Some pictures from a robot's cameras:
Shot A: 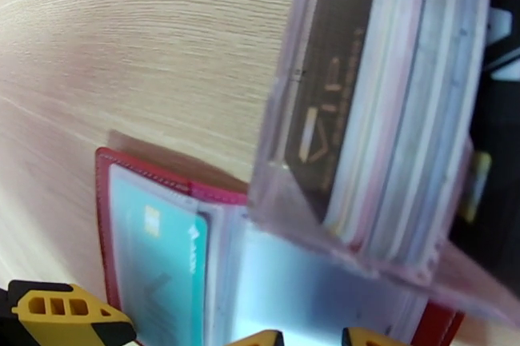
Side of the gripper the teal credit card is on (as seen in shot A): left
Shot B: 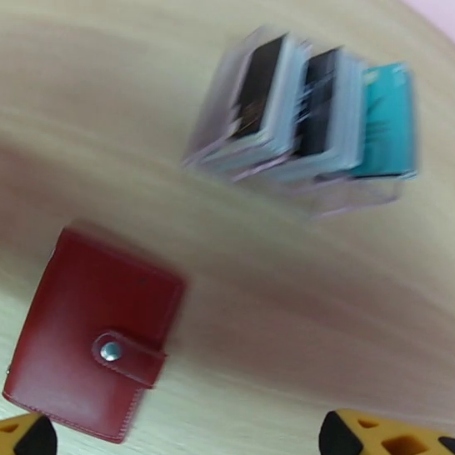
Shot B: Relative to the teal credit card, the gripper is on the left.
